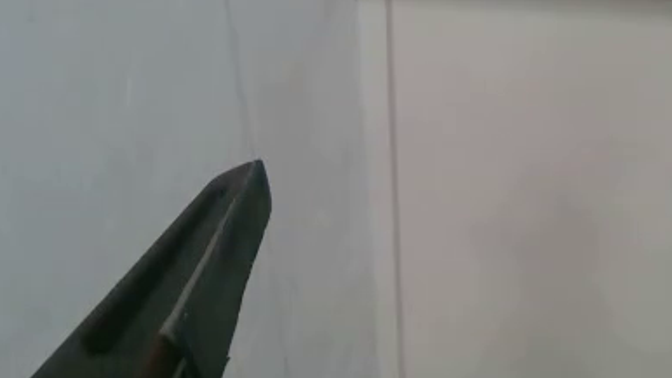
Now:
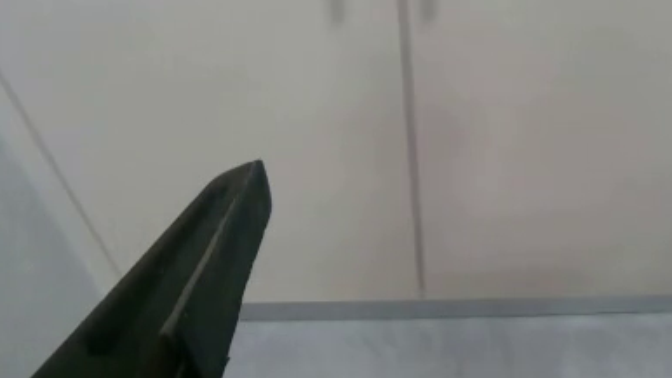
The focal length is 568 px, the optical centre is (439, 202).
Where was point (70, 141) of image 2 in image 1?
[421, 283]
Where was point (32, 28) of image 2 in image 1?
[438, 201]
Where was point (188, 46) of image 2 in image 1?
[553, 239]
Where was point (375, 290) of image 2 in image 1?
out of view
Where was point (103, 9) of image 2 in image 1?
[499, 200]
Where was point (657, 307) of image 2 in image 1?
out of view
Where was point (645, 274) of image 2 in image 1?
out of view
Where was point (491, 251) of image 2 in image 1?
out of view
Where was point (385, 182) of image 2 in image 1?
out of view
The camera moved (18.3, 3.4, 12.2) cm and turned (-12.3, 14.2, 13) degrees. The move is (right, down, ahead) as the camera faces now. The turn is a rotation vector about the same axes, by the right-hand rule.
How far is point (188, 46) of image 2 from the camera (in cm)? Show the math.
Same point in image 1: (553, 239)
Lens distortion: small
Corrected for the turn = (553, 239) rotated by (12.3, -14.2, -13) degrees = (403, 107)
Shift in x = 403 - 188 = 215 px
Pixels from centre = 403 - 439 = -36 px
Depth = (focal length * move right - pixels from centre * move ahead) / shift = (568 * 18.3 - (-36) * 12.2) / 215 = (10394.4 - (-439.2)) / 215 = 10833.6 / 215 = 50.4 cm
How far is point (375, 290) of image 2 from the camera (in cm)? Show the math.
Same point in image 1: out of view, so can't triangulate
Estimated depth: about 71.9 cm
